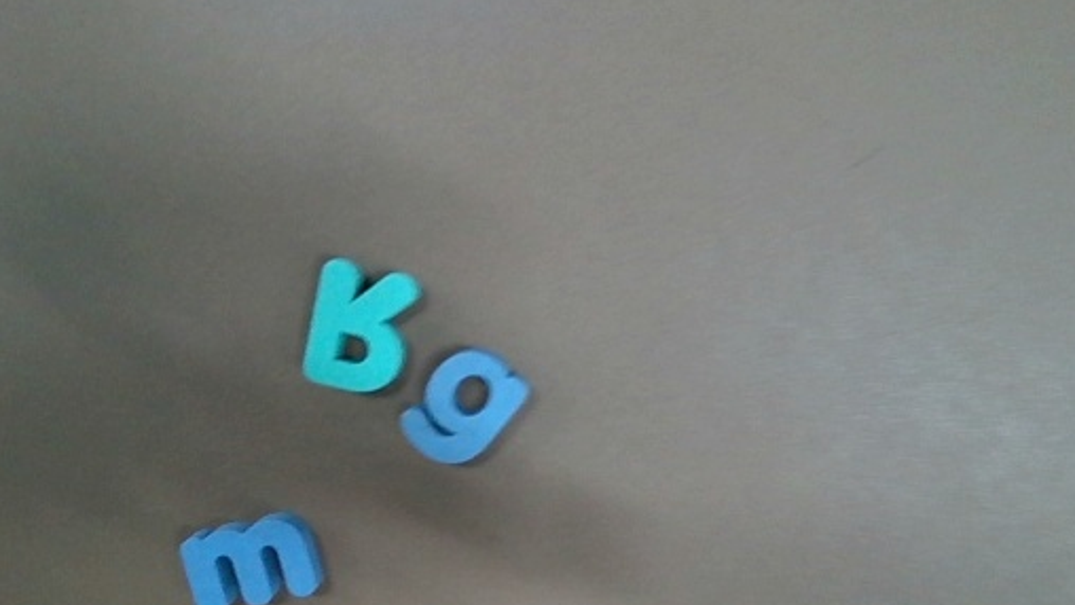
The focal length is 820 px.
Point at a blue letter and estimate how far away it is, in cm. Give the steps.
Location: (443, 430)
Endpoints: (425, 453), (502, 360)
Size in the image = √((502 − 425)² + (453 − 360)²) = 121 px
Real size ≈ 3.3 cm
Depth = focal length × real size ÷ size in the image = 820 × 3.3 ÷ 121 = 22.4 cm
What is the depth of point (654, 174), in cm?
21.9
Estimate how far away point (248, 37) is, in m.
0.219
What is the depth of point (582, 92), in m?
0.217
